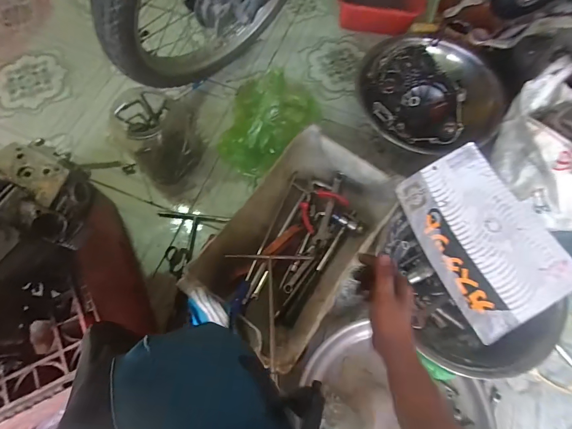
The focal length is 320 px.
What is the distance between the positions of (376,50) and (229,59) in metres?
0.41

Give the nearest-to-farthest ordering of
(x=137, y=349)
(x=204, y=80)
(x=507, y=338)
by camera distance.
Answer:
(x=137, y=349) → (x=507, y=338) → (x=204, y=80)

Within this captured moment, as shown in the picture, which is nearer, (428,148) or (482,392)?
(482,392)

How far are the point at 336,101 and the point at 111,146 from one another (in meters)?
0.61

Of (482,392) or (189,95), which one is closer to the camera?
(482,392)

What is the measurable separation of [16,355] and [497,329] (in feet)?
2.60

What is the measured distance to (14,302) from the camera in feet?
1.34

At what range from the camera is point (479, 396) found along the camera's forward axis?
62.3cm

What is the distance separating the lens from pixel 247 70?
3.041ft

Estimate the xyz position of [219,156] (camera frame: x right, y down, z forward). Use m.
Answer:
(-0.171, -0.150, 0.814)

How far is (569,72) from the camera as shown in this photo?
1.959ft

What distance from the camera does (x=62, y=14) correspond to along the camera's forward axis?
3.285 ft

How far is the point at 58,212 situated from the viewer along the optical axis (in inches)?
16.30

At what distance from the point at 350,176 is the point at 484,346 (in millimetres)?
443

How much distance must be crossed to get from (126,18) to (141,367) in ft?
1.82

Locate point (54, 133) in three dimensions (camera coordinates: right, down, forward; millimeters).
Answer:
(-609, -212, 834)

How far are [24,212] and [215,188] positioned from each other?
44.2 centimetres

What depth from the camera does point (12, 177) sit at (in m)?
0.41

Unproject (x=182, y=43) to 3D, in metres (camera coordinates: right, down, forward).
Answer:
(-0.264, -0.435, 0.808)

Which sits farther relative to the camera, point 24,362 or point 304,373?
point 304,373

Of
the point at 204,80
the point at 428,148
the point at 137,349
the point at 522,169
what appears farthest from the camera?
the point at 204,80

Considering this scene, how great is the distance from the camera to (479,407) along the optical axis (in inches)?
24.33

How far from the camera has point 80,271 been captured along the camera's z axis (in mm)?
470
